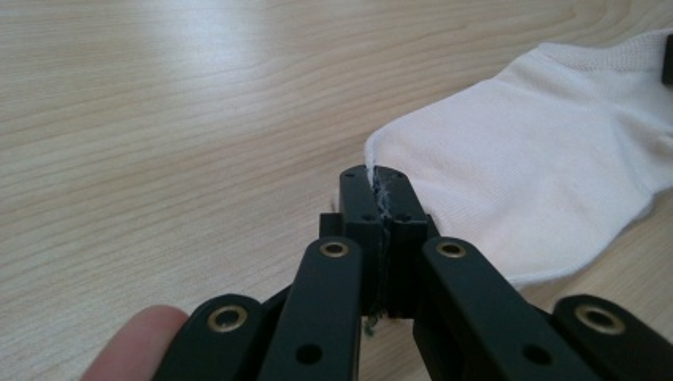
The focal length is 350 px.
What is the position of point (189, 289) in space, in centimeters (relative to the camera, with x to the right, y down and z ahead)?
(-5.1, 3.4, 11.8)

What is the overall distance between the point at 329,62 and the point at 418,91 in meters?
0.054

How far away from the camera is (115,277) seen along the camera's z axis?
0.116 m

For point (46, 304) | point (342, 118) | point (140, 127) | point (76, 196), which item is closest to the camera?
point (46, 304)

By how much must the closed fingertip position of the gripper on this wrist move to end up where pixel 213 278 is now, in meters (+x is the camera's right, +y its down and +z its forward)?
(-0.053, 0.024, 0.008)

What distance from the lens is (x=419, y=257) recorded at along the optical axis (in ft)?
0.251

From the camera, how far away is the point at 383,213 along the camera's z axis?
0.293 ft

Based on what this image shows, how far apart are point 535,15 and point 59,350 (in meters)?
0.367

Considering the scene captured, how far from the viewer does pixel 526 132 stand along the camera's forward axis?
18.6 cm

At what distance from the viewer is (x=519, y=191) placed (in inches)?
6.41

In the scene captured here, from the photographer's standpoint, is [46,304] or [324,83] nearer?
[46,304]

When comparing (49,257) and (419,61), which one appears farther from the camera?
(419,61)

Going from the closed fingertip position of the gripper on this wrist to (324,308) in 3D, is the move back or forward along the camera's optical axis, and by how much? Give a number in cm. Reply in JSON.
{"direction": "back", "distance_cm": 5.5}

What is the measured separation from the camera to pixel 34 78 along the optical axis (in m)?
0.155

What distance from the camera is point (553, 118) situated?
0.632 feet

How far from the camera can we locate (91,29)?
7.03 inches

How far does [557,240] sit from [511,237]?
2.2 cm

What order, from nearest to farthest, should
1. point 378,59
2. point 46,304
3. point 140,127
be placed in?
1. point 46,304
2. point 140,127
3. point 378,59

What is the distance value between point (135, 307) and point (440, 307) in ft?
0.325

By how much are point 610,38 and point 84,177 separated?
38.4cm

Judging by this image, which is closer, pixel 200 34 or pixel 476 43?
pixel 200 34

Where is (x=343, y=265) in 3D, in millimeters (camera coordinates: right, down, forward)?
(1, 15, 70)

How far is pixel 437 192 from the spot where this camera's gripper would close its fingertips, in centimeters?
5.2

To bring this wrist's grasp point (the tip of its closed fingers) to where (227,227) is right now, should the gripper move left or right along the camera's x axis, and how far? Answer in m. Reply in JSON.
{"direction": "left", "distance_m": 0.052}

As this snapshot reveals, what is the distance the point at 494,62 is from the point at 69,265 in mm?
257

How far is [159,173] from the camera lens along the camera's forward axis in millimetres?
141

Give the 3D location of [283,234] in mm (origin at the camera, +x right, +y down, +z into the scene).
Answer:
(-21, 17, 136)
